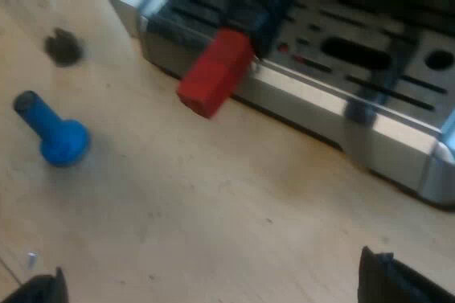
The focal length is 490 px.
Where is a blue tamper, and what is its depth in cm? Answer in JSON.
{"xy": [54, 128], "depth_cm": 45.9}
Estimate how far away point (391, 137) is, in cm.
33.4
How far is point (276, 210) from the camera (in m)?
0.386
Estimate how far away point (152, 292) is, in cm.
38.5
